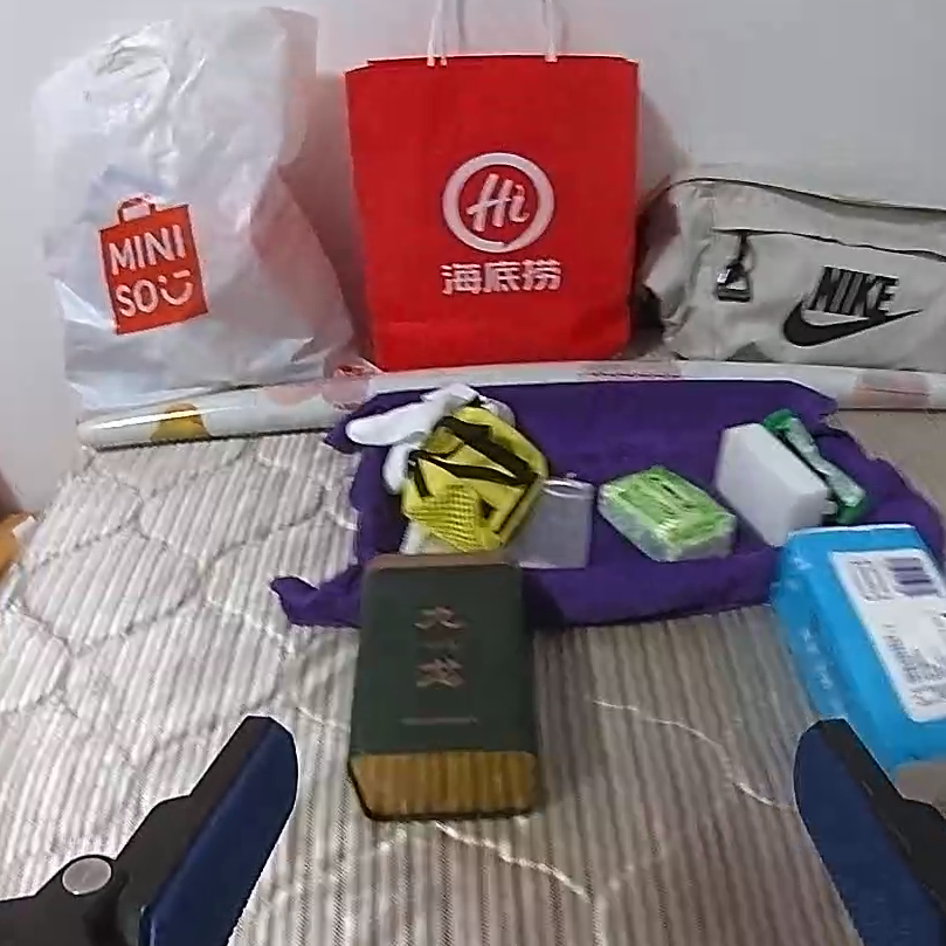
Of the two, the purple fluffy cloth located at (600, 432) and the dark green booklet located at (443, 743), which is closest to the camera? The dark green booklet.
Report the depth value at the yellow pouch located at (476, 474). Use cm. 44cm.
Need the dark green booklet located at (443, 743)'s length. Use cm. 13cm.
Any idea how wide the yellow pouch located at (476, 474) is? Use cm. 8cm.
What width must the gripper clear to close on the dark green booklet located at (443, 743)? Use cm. 8cm.
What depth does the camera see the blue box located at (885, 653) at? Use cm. 32cm.
